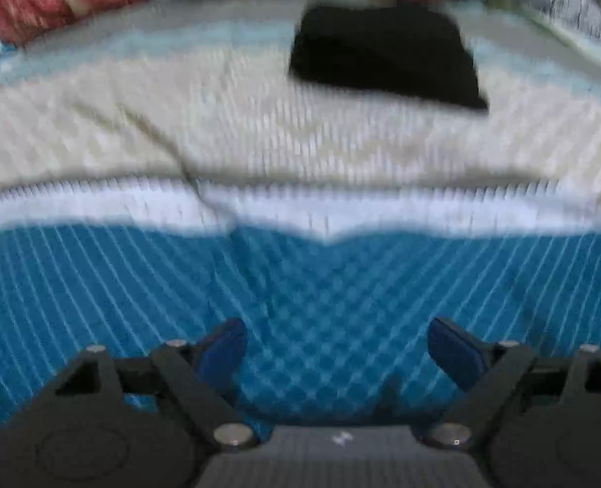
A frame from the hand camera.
<question>Tell me how far into the scene the surface at <524, 144> sits, measured from the camera. Measure in m.</question>
<answer>About 0.316 meters</answer>
<question>the surface at <164, 459> further than 0.097 meters from cam
Yes or no?</question>
<answer>No</answer>
<question>Tell me if the surface at <288, 414> is beyond 0.1 meters from the camera. Yes or no?</question>
<answer>Yes</answer>
<question>how far away is the surface at <331, 99> from the camera in this shot
Measure in m.</question>
<answer>About 0.350 meters</answer>
<question>Tell me the distance from the viewpoint to the surface at <187, 385>. Measure in m.</question>
<answer>About 0.077 meters</answer>
<question>Depth reading at the surface at <47, 250> in m?</question>
<answer>About 0.221 meters</answer>
